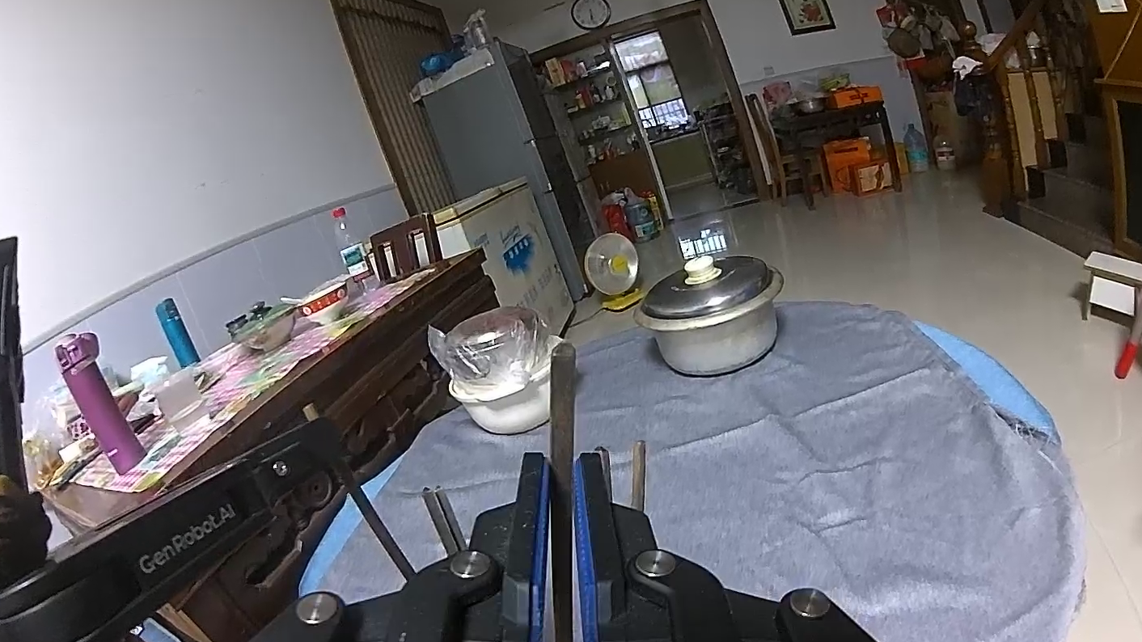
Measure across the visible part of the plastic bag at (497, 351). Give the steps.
True span ~ 15.3 cm
Edge pixels: (443, 367), (549, 337)
Span in the image = sqrt((549 - 443)**2 + (367 - 337)**2) = 110 px
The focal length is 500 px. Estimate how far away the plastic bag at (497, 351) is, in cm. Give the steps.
Depth = focal length * true span / span in the image = 500 * 15.3 / 110 = 69.5 cm
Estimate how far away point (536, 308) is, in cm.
245.9
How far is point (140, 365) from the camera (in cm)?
104.6
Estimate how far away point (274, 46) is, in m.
1.798
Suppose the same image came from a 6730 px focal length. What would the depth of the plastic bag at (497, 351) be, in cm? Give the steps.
Depth = focal length * true span / span in the image = 6730 * 15.3 / 110 = 936.1 cm
